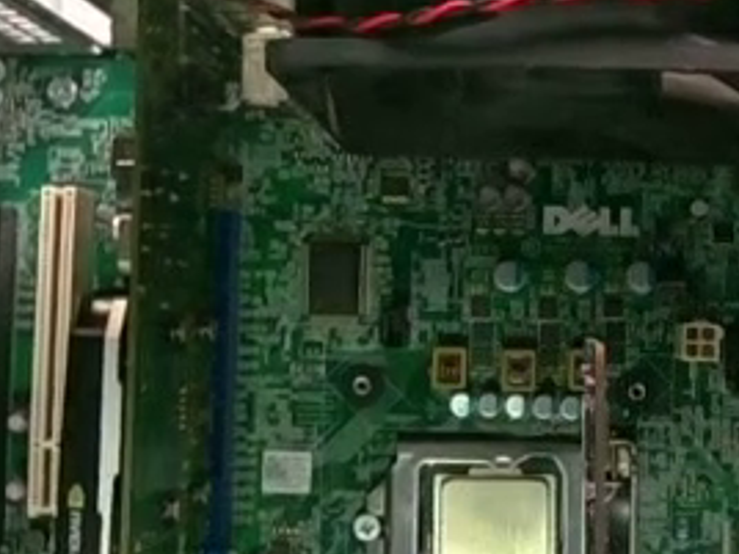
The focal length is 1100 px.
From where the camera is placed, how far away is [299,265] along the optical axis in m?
0.307

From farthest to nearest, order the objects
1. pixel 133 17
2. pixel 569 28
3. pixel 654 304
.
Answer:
pixel 654 304 → pixel 133 17 → pixel 569 28

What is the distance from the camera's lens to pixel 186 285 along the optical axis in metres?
0.270

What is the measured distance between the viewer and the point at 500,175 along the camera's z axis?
0.302 meters

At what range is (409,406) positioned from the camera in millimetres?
302

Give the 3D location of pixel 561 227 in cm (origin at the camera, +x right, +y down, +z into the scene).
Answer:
(5.3, -1.4, 29.9)

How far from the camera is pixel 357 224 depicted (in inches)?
12.04

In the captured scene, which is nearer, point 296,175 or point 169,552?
point 169,552

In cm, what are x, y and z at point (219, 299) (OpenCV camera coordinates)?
(-3.8, 0.6, 29.5)

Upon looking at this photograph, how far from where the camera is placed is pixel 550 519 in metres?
0.291

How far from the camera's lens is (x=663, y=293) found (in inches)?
11.54

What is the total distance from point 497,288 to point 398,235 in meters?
0.031

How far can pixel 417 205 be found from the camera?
30.4 centimetres

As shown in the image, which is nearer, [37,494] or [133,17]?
[133,17]

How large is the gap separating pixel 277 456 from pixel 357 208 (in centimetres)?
7.1

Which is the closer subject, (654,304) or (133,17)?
(133,17)

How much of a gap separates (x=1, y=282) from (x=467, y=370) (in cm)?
12.7

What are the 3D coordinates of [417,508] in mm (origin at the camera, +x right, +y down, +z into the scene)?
(14, 62, 296)

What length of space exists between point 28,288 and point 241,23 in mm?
95

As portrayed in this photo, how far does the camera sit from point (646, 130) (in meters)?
0.223

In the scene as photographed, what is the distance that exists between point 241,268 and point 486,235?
6.8 centimetres

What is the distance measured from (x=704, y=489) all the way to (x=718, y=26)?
0.561ft

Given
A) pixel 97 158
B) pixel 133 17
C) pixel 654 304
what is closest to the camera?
pixel 133 17
